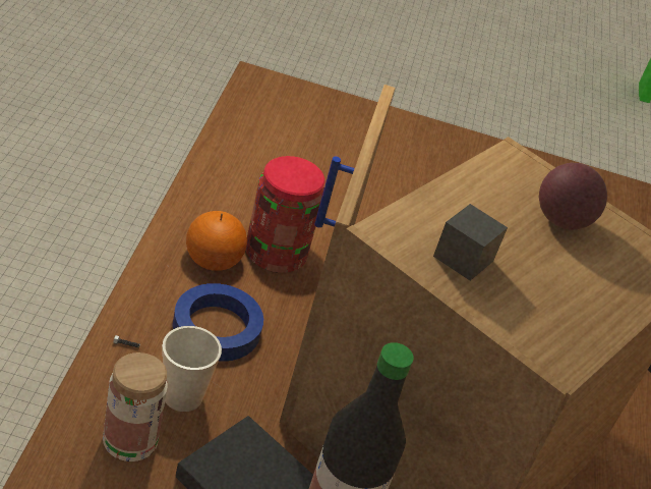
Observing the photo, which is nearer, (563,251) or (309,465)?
(563,251)

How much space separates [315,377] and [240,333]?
178 mm

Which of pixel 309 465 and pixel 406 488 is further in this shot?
pixel 309 465

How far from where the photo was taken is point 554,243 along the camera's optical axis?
43.98 inches

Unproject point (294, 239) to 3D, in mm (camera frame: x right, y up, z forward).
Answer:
(-41, 6, 1427)

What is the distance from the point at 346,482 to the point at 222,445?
0.685 feet

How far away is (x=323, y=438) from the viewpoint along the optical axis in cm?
122.5

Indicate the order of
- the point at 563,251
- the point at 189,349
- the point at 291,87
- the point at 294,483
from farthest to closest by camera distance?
1. the point at 291,87
2. the point at 189,349
3. the point at 294,483
4. the point at 563,251

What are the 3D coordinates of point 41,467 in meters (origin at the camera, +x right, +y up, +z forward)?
(-0.308, -0.241, 1.161)

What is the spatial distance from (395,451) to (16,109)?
6.221 feet

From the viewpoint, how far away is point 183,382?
121.4cm

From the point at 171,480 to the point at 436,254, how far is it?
39.6 cm

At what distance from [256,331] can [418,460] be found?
30.9 cm

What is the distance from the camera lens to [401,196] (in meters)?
1.659

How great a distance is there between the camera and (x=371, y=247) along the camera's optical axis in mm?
1051

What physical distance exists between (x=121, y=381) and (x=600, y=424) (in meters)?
0.535

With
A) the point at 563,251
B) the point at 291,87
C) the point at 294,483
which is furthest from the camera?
the point at 291,87

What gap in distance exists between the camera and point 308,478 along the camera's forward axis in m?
1.191

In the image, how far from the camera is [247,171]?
1.624 meters

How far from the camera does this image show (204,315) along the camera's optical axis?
1382mm

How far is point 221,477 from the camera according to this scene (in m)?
1.168

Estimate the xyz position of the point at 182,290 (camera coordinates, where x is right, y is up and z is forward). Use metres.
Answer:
(-0.187, -0.061, 1.406)
